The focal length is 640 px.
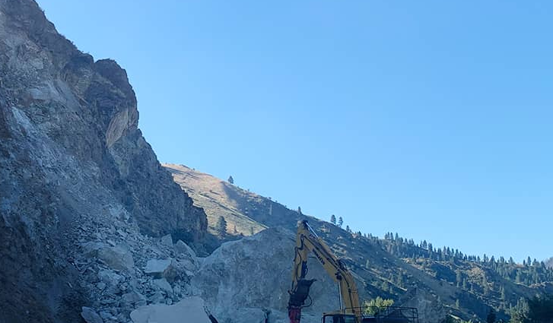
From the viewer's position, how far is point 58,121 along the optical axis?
5233 centimetres

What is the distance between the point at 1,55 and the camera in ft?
164

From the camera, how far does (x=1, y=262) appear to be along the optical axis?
30.3m

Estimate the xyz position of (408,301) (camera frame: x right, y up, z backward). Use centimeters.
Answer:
(996, -1068, -5010)

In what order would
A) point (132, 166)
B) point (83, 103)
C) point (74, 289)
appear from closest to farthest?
point (74, 289)
point (83, 103)
point (132, 166)

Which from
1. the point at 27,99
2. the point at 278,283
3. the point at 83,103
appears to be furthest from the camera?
the point at 83,103

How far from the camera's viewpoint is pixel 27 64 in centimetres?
5272

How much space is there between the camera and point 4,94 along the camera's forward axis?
44.5 meters

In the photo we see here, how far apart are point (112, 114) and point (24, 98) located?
16.4 meters

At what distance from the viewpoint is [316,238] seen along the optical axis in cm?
3279

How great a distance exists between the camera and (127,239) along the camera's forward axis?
149ft

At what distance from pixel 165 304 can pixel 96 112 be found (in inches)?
1341

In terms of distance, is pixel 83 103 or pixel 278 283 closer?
pixel 278 283

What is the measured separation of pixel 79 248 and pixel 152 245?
35.0 feet

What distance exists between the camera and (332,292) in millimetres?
39069

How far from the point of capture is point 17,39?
5247cm

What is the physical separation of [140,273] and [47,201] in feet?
24.4

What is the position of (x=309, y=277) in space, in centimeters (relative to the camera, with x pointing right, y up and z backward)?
(195, -690, -3866)

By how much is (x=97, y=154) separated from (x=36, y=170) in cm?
1782

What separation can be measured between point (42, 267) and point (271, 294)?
1425 centimetres

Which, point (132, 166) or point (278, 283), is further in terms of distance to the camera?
point (132, 166)

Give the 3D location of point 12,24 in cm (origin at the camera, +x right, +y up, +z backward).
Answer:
(-2261, 1173, -5318)

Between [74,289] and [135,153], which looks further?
[135,153]
